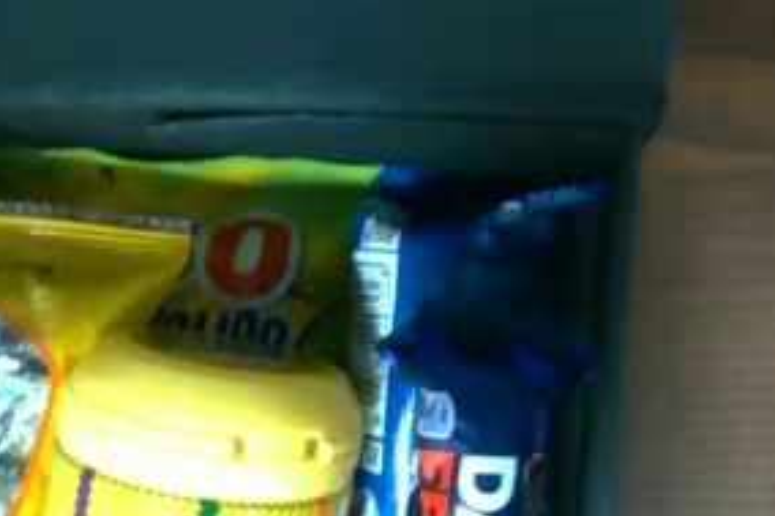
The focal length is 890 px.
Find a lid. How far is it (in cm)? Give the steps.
Position in the image: (230, 430)
Edge pixels: (61, 403), (358, 444)
Span in the image = √((358 − 61)² + (444 − 403)²) = 300 px
True span ≈ 5.4 cm
Distance from the camera = focal length × true span / span in the image = 890 × 5.4 / 300 = 16.0 cm
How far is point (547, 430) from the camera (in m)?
0.143
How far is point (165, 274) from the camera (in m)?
0.180
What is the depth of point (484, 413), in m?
0.145
